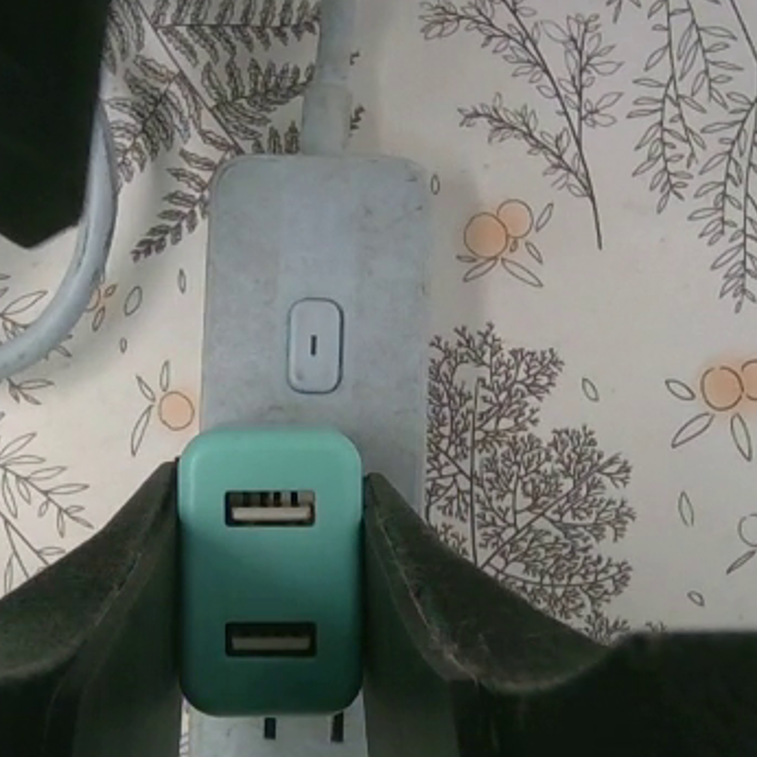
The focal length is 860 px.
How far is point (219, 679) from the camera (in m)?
0.118
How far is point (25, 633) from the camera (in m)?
0.078
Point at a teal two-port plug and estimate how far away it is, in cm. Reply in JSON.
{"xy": [272, 567], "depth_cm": 11.8}
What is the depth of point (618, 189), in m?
0.192
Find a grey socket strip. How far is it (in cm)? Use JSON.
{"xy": [316, 252], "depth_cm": 16.7}
